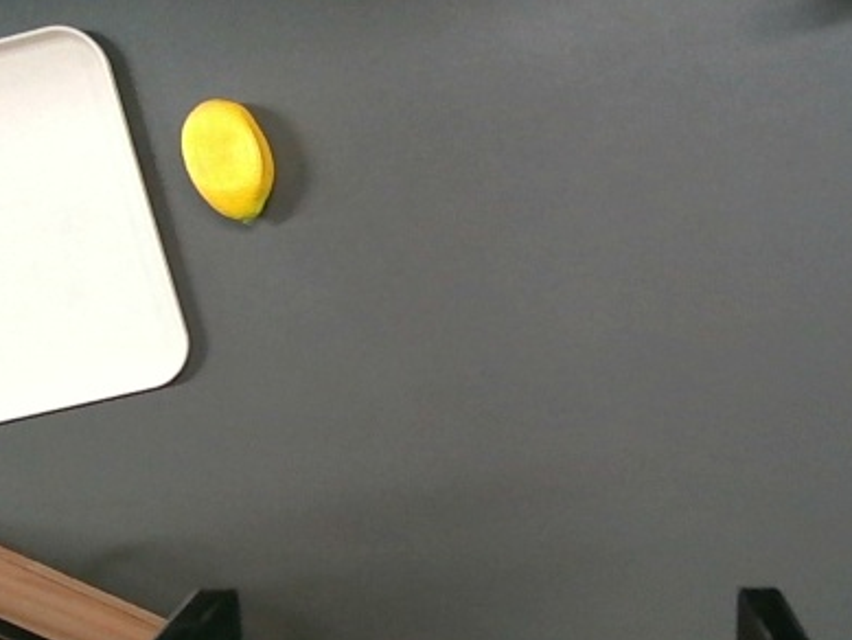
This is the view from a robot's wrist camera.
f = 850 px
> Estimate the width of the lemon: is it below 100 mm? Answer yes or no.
Yes
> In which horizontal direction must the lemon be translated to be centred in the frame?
right
